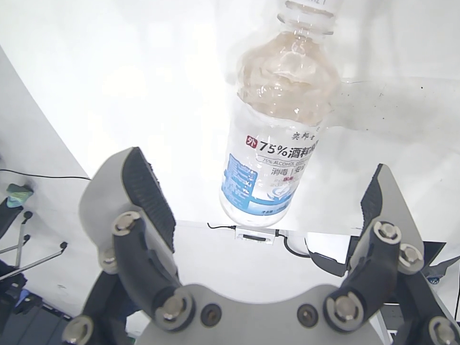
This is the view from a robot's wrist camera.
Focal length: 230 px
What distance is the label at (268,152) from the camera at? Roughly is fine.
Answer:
14 centimetres
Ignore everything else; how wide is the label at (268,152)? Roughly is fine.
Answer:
6 centimetres
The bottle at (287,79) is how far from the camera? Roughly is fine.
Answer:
13 centimetres
